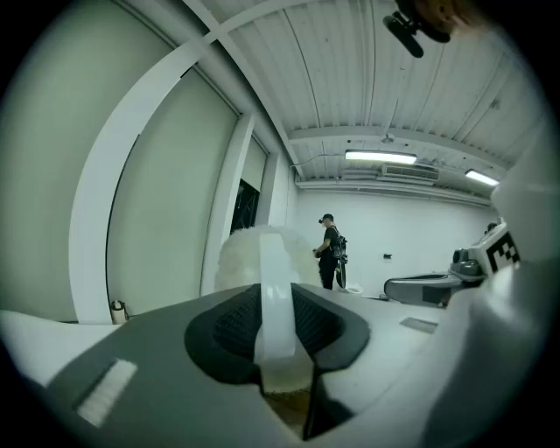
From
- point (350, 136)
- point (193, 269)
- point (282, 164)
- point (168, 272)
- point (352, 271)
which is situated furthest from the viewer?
point (352, 271)

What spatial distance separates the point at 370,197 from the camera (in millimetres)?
2802

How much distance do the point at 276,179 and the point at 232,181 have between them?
1.073 metres

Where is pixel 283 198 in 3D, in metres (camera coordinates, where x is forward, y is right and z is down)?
(2.441, 0.143, -0.448)

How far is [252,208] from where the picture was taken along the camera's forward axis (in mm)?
2031

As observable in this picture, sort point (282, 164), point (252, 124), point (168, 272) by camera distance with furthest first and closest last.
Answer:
1. point (282, 164)
2. point (252, 124)
3. point (168, 272)

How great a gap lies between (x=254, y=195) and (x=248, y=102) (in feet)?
4.221

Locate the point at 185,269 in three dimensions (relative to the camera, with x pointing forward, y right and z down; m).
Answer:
(0.960, -0.767, 0.408)

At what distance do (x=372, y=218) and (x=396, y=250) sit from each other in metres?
0.959

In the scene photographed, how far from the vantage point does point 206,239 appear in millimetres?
1158

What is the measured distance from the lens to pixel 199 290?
42.71 inches

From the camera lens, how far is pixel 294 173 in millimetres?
2979

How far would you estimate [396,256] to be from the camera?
2347 millimetres

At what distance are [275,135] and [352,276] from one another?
3.223 m

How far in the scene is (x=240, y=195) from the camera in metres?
1.937

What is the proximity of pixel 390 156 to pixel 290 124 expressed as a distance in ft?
5.339

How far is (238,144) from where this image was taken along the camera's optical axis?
1260 mm

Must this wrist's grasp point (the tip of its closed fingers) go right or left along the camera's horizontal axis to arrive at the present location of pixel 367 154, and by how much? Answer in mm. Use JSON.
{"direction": "right", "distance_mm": 1376}

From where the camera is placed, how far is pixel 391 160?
1578mm

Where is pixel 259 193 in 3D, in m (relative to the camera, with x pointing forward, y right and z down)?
(2.065, -0.268, -0.451)

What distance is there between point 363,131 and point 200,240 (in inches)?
97.43

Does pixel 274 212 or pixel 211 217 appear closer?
pixel 211 217

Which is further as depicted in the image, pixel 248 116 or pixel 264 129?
pixel 264 129

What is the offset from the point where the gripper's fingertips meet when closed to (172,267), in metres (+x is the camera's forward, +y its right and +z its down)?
(0.740, -0.817, 0.302)

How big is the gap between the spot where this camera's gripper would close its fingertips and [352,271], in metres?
3.219

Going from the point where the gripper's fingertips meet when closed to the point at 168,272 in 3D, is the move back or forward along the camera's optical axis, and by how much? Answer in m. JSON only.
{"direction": "forward", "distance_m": 0.701}

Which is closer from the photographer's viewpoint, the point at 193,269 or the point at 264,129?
the point at 193,269
